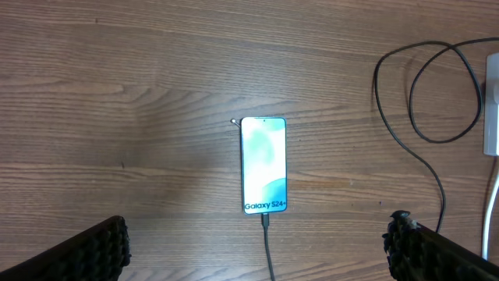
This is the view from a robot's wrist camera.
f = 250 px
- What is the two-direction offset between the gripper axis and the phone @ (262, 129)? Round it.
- It's 2 cm right and 9 cm down in the gripper's frame.
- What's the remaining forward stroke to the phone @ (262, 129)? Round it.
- Approx. 31 cm.
